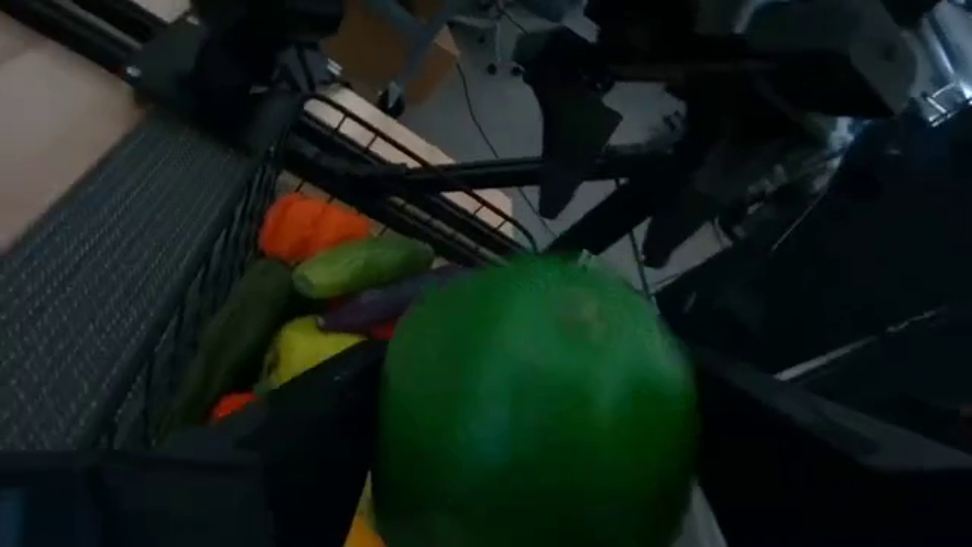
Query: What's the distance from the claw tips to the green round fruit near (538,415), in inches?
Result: 1.4 inches.
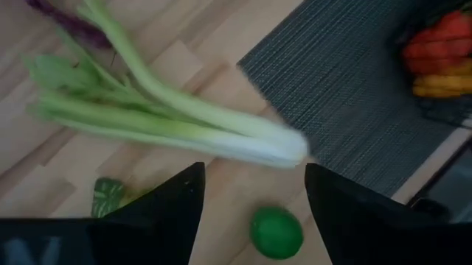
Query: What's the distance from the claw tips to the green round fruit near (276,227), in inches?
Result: 9.1 inches.
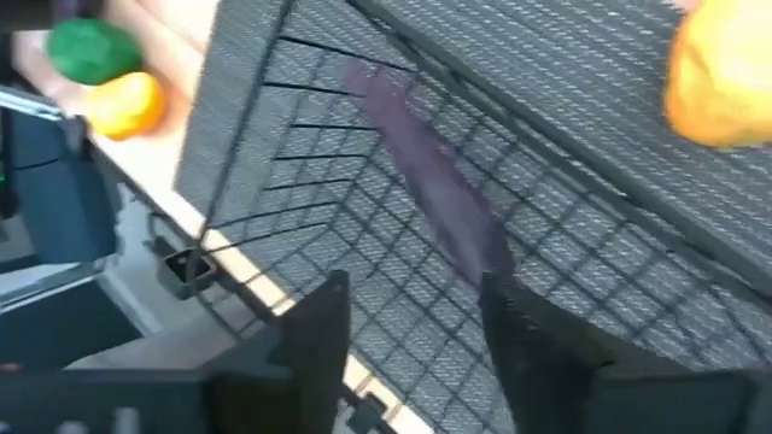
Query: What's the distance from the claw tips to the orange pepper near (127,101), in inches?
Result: 16.1 inches.
